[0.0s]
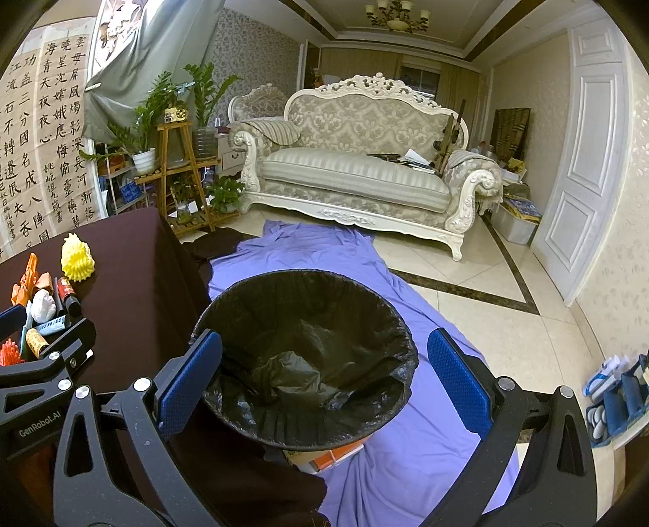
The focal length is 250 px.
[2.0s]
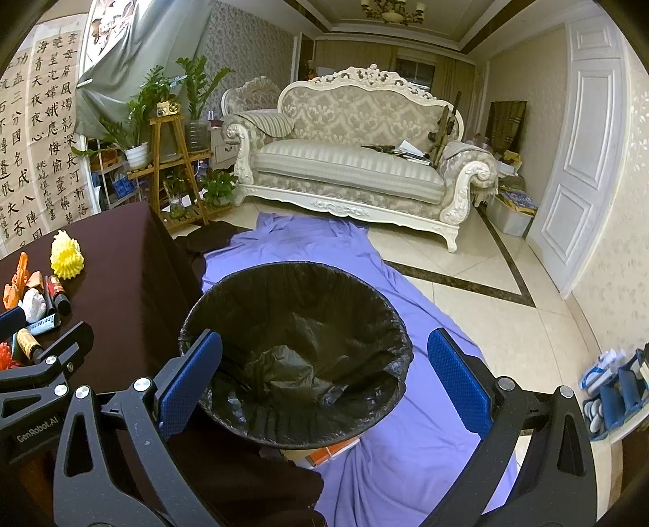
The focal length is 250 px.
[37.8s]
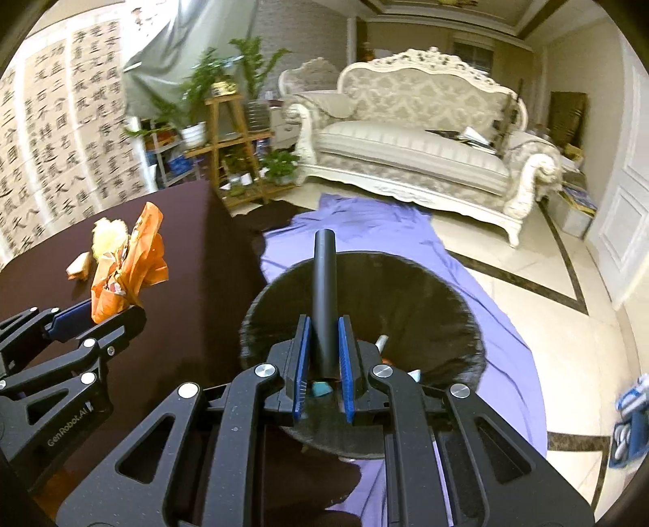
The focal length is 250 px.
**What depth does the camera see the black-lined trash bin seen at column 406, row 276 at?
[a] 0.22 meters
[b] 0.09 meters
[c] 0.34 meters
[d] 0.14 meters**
c

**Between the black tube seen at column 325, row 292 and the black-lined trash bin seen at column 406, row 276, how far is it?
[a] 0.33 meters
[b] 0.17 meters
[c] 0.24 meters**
c

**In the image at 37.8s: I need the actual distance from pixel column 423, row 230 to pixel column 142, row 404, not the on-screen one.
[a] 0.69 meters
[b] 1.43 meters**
b

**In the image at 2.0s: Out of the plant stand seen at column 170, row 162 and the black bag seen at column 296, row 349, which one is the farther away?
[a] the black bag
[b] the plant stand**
b

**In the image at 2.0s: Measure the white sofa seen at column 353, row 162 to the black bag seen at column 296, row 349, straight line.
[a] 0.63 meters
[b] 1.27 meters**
b

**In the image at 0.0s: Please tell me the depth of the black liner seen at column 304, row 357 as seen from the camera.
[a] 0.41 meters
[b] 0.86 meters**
a

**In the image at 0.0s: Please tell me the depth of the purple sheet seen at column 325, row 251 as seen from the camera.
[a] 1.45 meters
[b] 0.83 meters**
a

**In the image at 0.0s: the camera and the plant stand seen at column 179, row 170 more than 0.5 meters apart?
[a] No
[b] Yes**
b

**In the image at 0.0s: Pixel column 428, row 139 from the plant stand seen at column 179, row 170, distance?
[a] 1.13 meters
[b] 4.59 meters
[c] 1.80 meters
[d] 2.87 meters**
c

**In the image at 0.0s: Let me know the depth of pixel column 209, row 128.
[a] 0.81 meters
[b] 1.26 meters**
b

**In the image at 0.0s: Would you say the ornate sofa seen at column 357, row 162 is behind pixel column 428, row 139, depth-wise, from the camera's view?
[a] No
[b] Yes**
a

